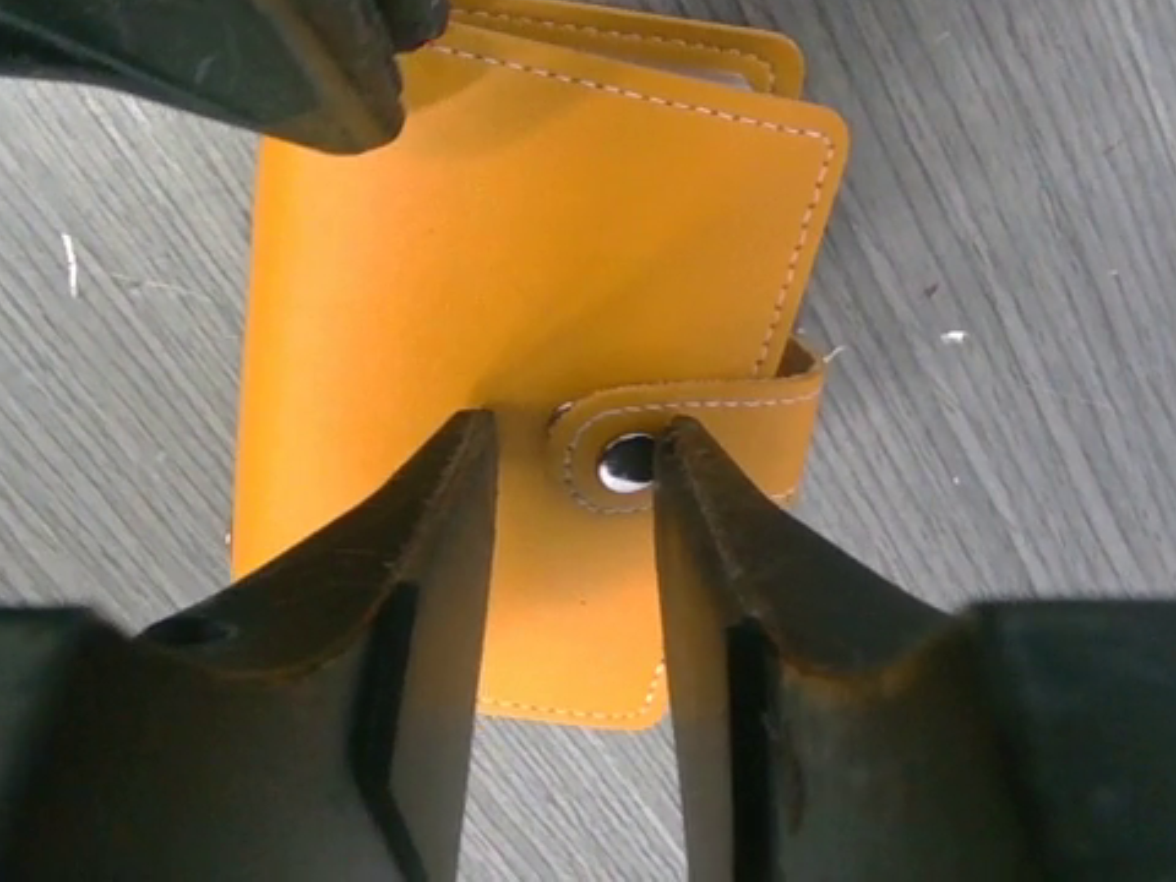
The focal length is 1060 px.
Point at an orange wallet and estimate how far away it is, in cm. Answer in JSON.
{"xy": [540, 268], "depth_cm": 13.9}
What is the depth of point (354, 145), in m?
0.113
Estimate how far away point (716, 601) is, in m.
0.084
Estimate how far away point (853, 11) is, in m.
0.148
